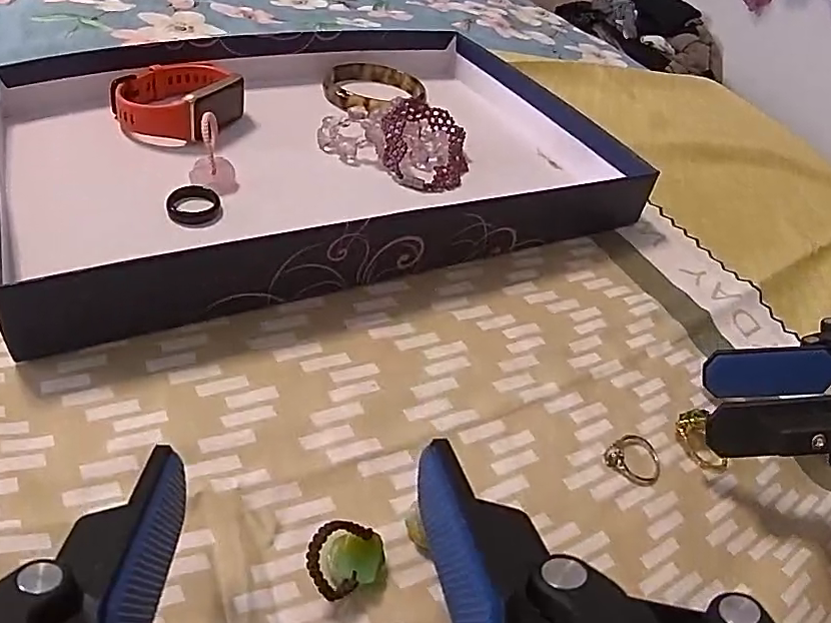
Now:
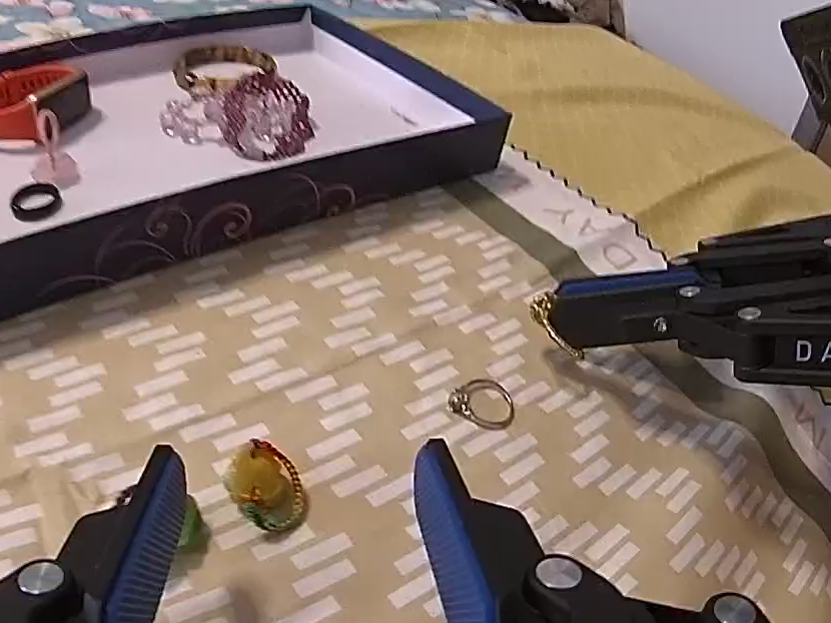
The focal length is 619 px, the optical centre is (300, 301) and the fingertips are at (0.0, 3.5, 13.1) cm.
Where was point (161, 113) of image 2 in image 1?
[318, 128]
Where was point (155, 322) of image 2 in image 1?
[328, 348]
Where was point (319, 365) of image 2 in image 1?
[490, 408]
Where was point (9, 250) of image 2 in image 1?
[182, 260]
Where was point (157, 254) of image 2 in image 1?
[331, 278]
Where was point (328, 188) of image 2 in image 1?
[496, 229]
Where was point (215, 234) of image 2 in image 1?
[388, 264]
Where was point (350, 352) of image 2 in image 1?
[518, 398]
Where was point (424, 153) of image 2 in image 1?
[579, 203]
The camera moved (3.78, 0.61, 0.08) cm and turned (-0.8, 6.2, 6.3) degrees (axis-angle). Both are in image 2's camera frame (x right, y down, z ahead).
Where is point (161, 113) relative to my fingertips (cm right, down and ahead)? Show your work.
Same point in image 1: (318, 128)
Lens distortion: too large to triangulate
Estimated depth ~ 29.7 cm
Right of the camera ~ -7.0 cm
Down from the camera ~ -9.5 cm
From the fingertips = (right, down, depth) - fingertips = (-7.0, -9.5, 29.7) - (0.0, 3.5, 13.1) = (-7.0, -13.0, 16.6) cm
Between the fingers? no
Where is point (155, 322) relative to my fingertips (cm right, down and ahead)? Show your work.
Same point in image 1: (328, 348)
Lens distortion: small
With the camera's turn undone = (328, 348) rotated by (0.8, -6.2, -6.3) degrees = (266, 340)
Shift in x = 266 - 155 = 111 px
Pixels from centre = 266 - 300 = -34 px
Depth = (focal length * move right - pixels from centre * move ahead) / shift = (619 * 3.78 - (-34) * 0.08) / 111 = (2339.82 - (-2.72)) / 111 = 2342.54 / 111 = 21.1 cm
Right of the camera = (x - centre x) * depth / focal length = (155 - 300) * 21.1 / 619 = -4.9 cm
Down from the camera = (y - centre y) * depth / focal length = (322 - 301) * 21.1 / 619 = 0.7 cm
From the fingertips = (right, down, depth) - fingertips = (-4.9, 0.7, 21.1) - (0.0, 3.5, 13.1) = (-4.9, -2.8, 8.0) cm
Between the fingers? no
